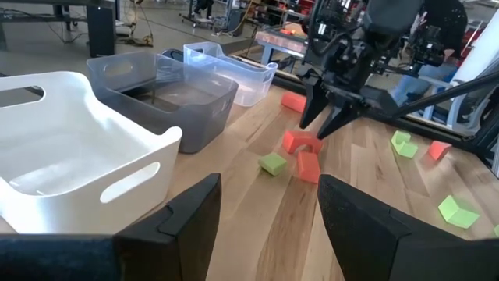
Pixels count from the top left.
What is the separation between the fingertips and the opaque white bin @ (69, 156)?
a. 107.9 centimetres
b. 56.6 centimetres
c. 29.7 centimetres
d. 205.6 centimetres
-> c
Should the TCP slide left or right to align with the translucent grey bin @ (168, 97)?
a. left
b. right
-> a
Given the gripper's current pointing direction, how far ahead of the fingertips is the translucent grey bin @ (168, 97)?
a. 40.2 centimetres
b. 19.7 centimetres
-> a
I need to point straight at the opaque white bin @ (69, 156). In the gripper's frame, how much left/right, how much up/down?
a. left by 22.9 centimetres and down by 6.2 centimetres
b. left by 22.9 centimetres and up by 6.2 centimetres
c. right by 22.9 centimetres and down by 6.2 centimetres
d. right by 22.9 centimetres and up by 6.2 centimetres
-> a
